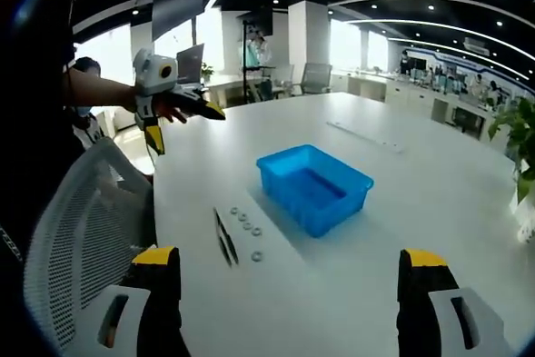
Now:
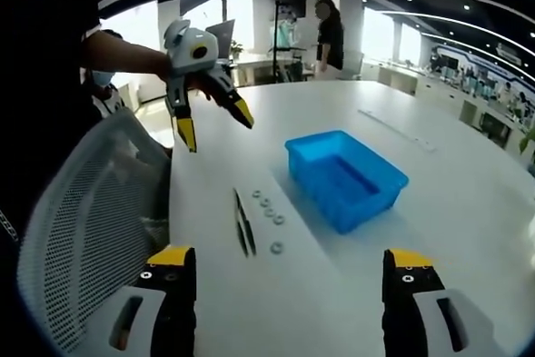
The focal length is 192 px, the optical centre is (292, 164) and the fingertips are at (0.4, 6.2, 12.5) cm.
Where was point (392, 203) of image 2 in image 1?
[361, 204]
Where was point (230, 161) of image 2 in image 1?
[207, 183]
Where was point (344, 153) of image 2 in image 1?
[313, 165]
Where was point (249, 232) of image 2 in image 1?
[230, 244]
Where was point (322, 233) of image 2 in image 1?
[297, 239]
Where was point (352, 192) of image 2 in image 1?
[322, 199]
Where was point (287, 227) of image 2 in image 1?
[265, 237]
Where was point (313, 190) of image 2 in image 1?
[286, 201]
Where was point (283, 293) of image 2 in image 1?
[267, 296]
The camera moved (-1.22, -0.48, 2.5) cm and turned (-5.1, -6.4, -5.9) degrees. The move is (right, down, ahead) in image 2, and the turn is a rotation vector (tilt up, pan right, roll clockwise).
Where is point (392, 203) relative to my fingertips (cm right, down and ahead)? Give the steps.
Same point in image 1: (361, 204)
Lens distortion: too large to triangulate
Depth ≈ 25.2 cm
Right of the camera ≈ 14.9 cm
Down from the camera ≈ 5.6 cm
Offset = (right, down, depth) - fingertips = (14.9, 5.6, 25.2) - (0.4, 6.2, 12.5) = (14.5, -0.6, 12.7) cm
Would closing now pinch that exact spot? no
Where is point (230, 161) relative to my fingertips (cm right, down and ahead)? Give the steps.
Same point in image 1: (207, 183)
Lens distortion: small
Without the rotation = (207, 183) rotated by (5.1, 6.4, 5.9) degrees = (231, 158)
Shift in y = 158 - 161 = -3 px, too small to triangulate
Depth ≈ 35.1 cm
Right of the camera ≈ -11.7 cm
Down from the camera ≈ -0.7 cm
Offset = (right, down, depth) - fingertips = (-11.7, -0.7, 35.1) - (0.4, 6.2, 12.5) = (-12.1, -6.9, 22.6) cm
Would closing now pinch that exact spot? no
